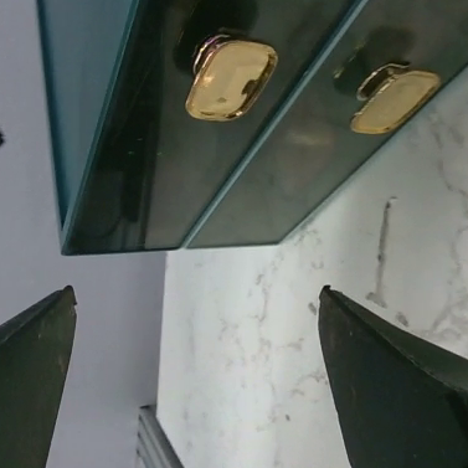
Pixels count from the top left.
find the forward offset of the gold drawer handle at (394, 91) from the fingertips along the approach axis
[mm] Leave out the unit.
Answer: 98
